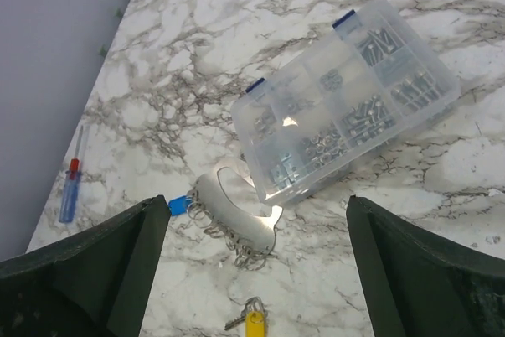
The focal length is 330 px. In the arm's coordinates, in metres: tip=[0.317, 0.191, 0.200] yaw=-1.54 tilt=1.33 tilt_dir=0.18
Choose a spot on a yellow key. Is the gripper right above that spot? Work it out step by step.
Yellow key: at (255, 331)
Spot straight below the gripper: (371, 254)
Gap right in the picture: about -0.123 m
Gap up in the picture: about -0.063 m
Picture right, in the arm's axes = (cos(yaw), sin(yaw)) = (cos(-1.54), sin(-1.54)) = (0.031, -1.000)
Picture up, in the arm's axes = (-sin(yaw), cos(yaw)) = (1.000, 0.031)
Move = gap right * picture right + gap up * picture up = -0.123 * (0.031, -1.000) + (-0.063) * (1.000, 0.031) = (-0.067, 0.121) m
Goal = tip + move = (0.317, 0.191) + (-0.067, 0.121) = (0.250, 0.312) m
Distance to move = sqrt((-0.067)^2 + 0.121^2) = 0.138 m
Lined up (within 0.02 m)? 0.138 >= 0.02, so no
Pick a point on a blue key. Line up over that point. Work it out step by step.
Blue key: at (177, 204)
Spot straight below the gripper: (371, 254)
Gap right in the picture: about -0.241 m
Gap up in the picture: about 0.086 m
Picture right, in the arm's axes = (cos(yaw), sin(yaw)) = (cos(-1.54), sin(-1.54)) = (0.031, -1.000)
Picture up, in the arm's axes = (-sin(yaw), cos(yaw)) = (1.000, 0.031)
Move = gap right * picture right + gap up * picture up = -0.241 * (0.031, -1.000) + 0.086 * (1.000, 0.031) = (0.079, 0.244) m
Goal = tip + move = (0.317, 0.191) + (0.079, 0.244) = (0.396, 0.435) m
Distance to move = sqrt(0.079^2 + 0.244^2) = 0.256 m
Lined up already (within 0.02 m)? 0.256 >= 0.02, so no
